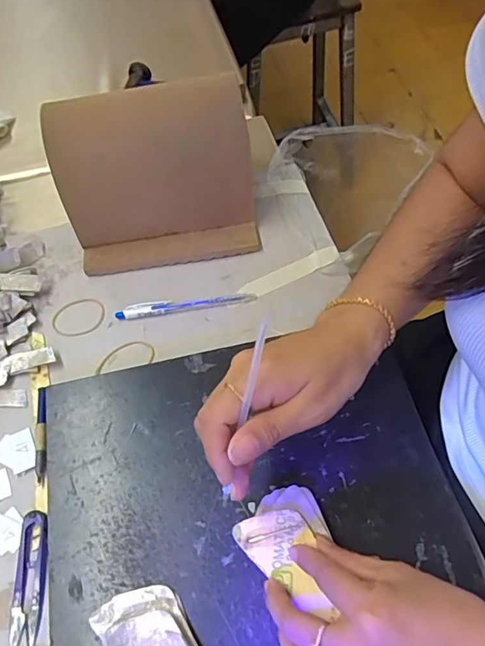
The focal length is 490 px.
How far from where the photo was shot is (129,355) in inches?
18.44

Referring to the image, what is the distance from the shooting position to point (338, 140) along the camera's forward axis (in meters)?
0.630

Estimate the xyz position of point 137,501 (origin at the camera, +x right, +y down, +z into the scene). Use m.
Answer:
(-0.081, 0.139, 0.369)

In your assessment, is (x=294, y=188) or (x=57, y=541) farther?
(x=294, y=188)

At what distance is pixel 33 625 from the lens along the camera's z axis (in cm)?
34.5

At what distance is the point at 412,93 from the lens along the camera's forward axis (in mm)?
1777

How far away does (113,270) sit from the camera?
519mm

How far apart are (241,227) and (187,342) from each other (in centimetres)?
14.1

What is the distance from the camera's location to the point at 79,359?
0.470m

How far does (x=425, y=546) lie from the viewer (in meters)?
0.339

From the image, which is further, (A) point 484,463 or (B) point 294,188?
(B) point 294,188

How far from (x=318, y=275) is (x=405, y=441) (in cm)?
18.8

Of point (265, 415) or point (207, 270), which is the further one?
point (207, 270)

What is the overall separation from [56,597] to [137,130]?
398 mm

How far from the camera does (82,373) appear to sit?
1.517 feet

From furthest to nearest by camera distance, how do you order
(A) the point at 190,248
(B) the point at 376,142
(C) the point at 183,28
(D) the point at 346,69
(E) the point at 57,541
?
1. (D) the point at 346,69
2. (C) the point at 183,28
3. (B) the point at 376,142
4. (A) the point at 190,248
5. (E) the point at 57,541

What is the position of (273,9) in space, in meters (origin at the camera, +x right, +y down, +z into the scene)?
(0.064, -0.651, 1.092)

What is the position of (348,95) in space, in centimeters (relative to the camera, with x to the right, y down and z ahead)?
(27.3, -58.4, 133.5)

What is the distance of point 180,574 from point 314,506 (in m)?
0.109

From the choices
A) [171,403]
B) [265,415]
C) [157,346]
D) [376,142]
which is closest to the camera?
[265,415]

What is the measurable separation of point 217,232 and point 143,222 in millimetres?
77

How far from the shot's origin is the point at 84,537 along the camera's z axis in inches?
14.07

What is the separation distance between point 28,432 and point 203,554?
0.196 meters
